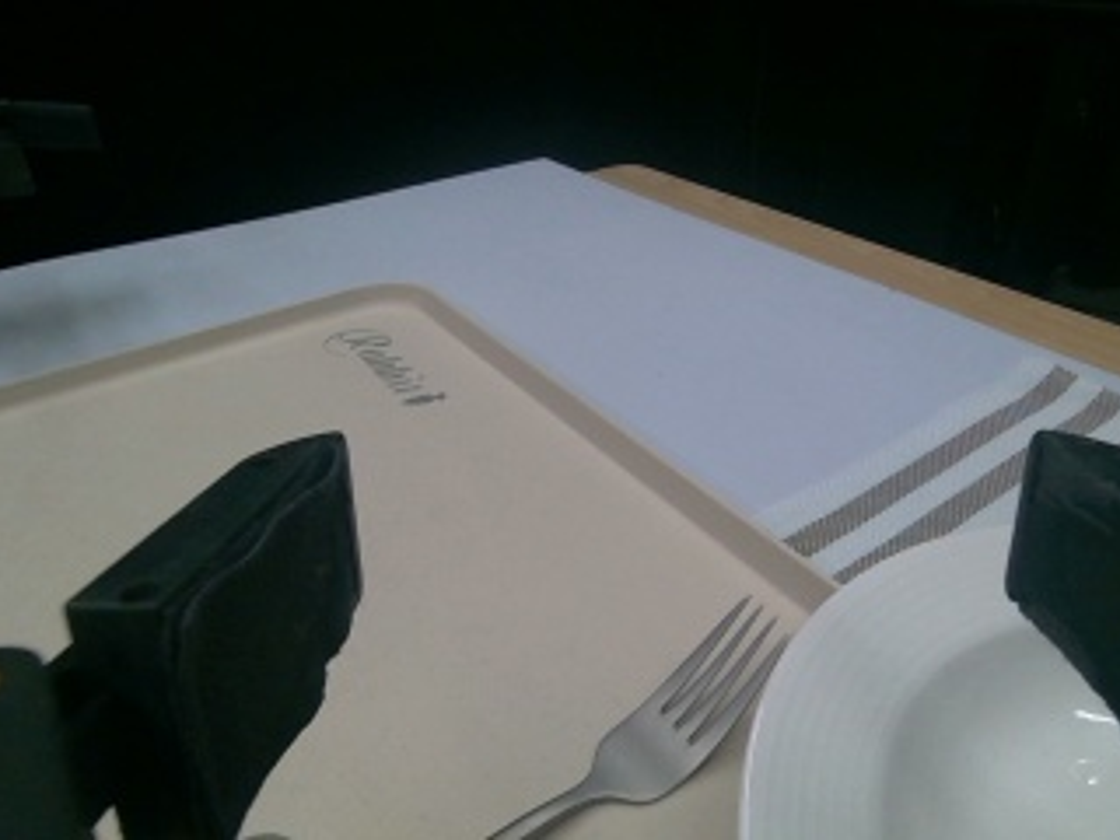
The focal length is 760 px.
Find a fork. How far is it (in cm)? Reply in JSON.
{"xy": [659, 743], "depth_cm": 20.4}
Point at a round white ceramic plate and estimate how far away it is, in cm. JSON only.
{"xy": [939, 733], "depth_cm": 18.5}
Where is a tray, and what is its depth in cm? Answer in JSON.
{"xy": [561, 561], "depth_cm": 26.6}
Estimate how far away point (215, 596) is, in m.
0.06
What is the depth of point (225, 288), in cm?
49.3
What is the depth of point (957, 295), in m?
0.47
